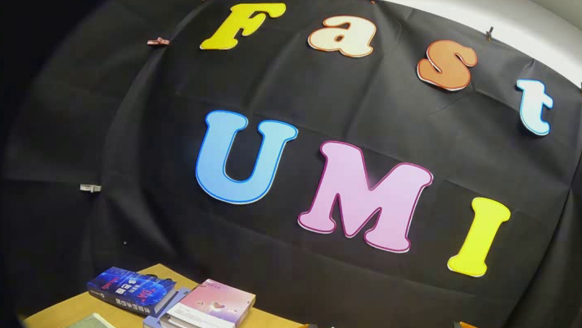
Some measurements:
**What is the depth value of the surface at <423, 99>? Tell me briefly.**
The surface at <423, 99> sits 80 cm from the camera.

**Tell me how far into the scene the surface at <314, 98> sits, measured from the camera. Answer in a sentence.**
The surface at <314, 98> lies at roughly 87 cm from the camera.

**Taking the surface at <338, 216> as the reference, how far behind it is the surface at <180, 143> in depth? Answer in a sentence.**
From the viewpoint, the surface at <180, 143> is farther than the surface at <338, 216> by approximately 18 cm.

**How far does the camera sit from the surface at <200, 261>? Answer in a sentence.**
The camera sees the surface at <200, 261> at a depth of 90 cm.

**Report the depth value at the surface at <343, 99>. Answer in a sentence.**
Looking through the camera, the surface at <343, 99> is about 85 cm away.

